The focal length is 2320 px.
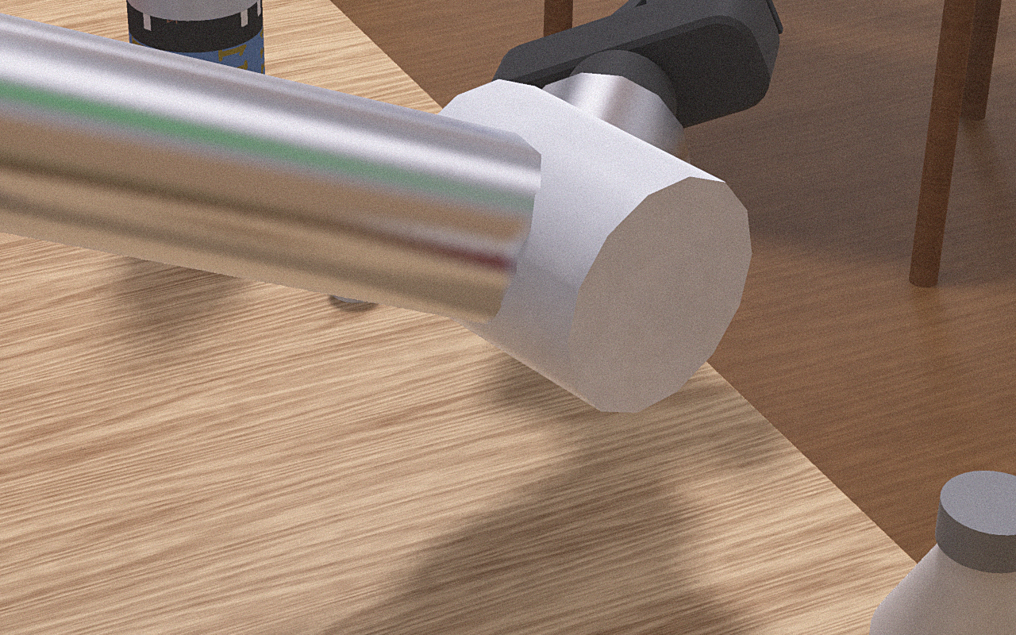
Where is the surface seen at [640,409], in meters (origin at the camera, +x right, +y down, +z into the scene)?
(0.047, 0.033, 0.830)

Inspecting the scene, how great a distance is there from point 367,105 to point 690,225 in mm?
119

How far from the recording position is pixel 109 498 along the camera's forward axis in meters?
0.906

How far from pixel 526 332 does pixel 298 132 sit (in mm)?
109

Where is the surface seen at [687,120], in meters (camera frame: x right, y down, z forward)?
(0.073, -0.080, 0.939)

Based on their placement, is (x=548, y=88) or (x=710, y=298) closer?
(x=710, y=298)

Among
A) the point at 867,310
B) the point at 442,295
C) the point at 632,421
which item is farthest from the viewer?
the point at 867,310

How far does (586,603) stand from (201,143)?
0.769ft

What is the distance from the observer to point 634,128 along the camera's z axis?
85.5cm

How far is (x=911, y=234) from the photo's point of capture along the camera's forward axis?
2362mm

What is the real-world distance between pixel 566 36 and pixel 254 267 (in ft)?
0.794

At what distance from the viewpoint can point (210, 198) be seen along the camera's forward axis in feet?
2.451

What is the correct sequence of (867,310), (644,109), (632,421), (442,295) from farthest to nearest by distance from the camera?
(867,310), (632,421), (644,109), (442,295)

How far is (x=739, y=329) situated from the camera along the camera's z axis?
2.201 m

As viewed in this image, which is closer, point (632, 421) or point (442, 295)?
point (442, 295)

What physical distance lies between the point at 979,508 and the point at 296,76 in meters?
0.661

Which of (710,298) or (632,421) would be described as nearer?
(710,298)

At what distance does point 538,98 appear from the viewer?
33.26 inches

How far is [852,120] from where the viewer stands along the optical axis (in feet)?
8.458

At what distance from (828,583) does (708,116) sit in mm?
197

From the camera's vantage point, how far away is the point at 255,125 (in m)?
0.753

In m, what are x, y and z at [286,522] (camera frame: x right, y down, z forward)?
(-0.085, 0.079, 0.895)

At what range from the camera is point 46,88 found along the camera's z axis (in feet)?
2.365
